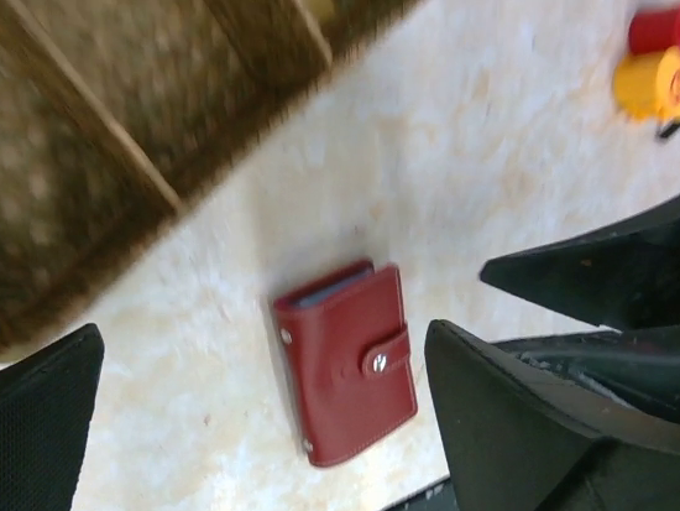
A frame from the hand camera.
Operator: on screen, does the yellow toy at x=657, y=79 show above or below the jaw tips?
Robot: In the picture, the yellow toy at x=657, y=79 is above the jaw tips.
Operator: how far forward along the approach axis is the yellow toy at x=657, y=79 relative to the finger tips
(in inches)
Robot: 10.9 inches from the fingertips.
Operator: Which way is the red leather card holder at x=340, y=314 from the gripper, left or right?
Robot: My answer: right.
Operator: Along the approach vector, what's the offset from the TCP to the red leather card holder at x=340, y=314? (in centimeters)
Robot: 8.3 centimeters more.
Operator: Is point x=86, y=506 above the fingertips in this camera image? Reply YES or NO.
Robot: NO.
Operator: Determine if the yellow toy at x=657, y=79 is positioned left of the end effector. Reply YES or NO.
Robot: NO
